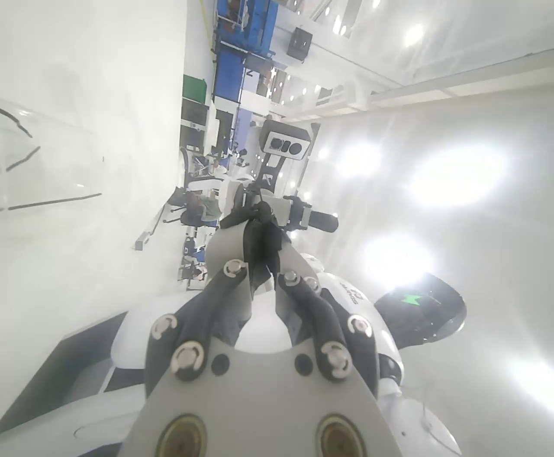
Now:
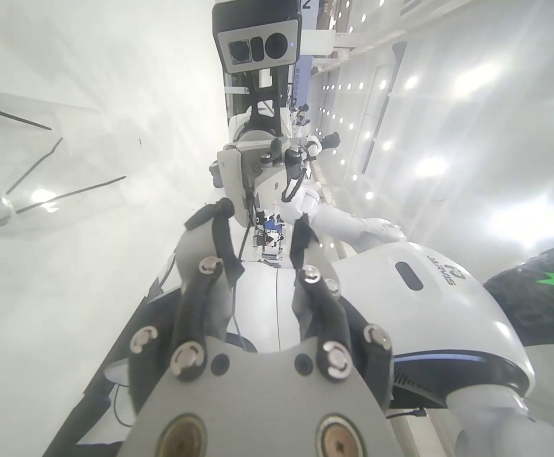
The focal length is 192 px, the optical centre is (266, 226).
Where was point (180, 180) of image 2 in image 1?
[131, 201]
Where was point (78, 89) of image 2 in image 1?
[65, 105]
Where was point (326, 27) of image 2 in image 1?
[264, 95]
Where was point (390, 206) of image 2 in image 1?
[309, 244]
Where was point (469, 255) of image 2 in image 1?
[363, 288]
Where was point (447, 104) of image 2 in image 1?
[345, 173]
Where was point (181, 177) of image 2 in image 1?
[133, 198]
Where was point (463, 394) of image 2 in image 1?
hidden
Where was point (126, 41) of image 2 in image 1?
[114, 73]
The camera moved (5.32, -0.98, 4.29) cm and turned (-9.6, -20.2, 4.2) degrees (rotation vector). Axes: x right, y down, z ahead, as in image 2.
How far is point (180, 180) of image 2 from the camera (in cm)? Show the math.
Match in image 1: (131, 201)
Lens distortion: small
Corrected for the turn = (131, 201) rotated by (9.6, 20.2, -4.2) degrees = (210, 180)
Shift in x = 210 − 180 = 30 px
Pixels from centre = 210 − 266 = -56 px
Depth = (focal length × move right − pixels from centre × move ahead) / shift = (192 × 5.32 − (-56) × 4.29) / 30 = (1021.44 − (-240.24)) / 30 = 1261.68 / 30 = 42.1 cm
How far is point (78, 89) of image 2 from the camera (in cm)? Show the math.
Match in image 1: (65, 105)
Lens distortion: small
Corrected for the turn = (65, 105) rotated by (9.6, 20.2, -4.2) degrees = (153, 105)
Shift in x = 153 − 78 = 75 px
Pixels from centre = 153 − 266 = -113 px
Depth = (focal length × move right − pixels from centre × move ahead) / shift = (192 × 5.32 − (-113) × 4.29) / 75 = (1021.44 − (-484.77)) / 75 = 1506.21 / 75 = 20.1 cm
